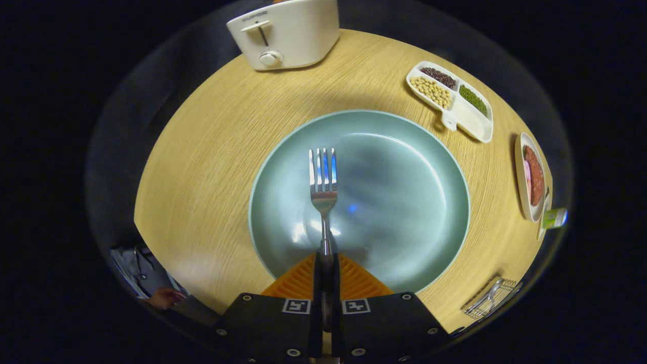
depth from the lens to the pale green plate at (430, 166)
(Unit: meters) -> 0.154
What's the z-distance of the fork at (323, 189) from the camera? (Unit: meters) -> 0.157
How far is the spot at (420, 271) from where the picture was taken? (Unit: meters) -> 0.128
